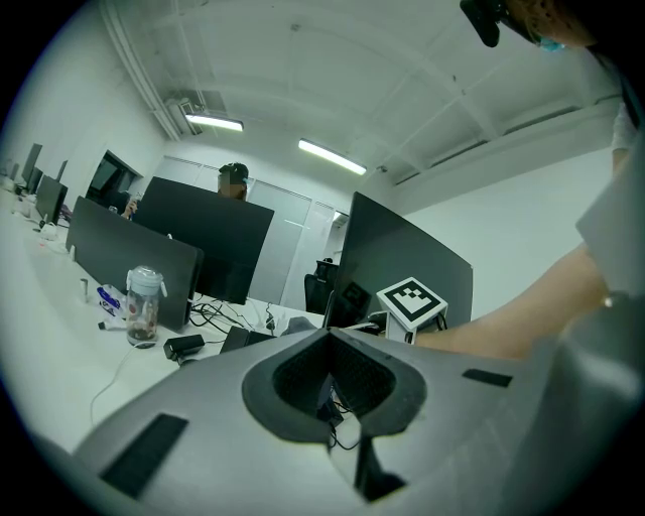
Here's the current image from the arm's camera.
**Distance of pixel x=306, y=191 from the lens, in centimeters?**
288.6 cm

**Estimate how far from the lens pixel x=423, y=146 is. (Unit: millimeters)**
2206 mm

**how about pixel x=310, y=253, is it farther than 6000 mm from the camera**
no

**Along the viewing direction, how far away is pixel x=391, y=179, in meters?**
3.497 m

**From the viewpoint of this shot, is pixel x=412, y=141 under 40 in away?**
no

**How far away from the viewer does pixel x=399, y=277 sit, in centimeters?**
30.0 cm

